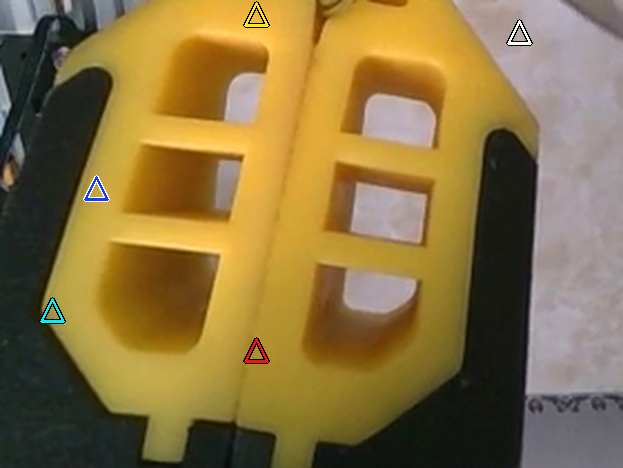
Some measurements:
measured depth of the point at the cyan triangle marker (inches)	3.5
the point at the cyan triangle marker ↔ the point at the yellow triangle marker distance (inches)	1.5
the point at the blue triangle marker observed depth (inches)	3.6
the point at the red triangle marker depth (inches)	3.4
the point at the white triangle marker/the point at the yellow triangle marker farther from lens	point at the white triangle marker
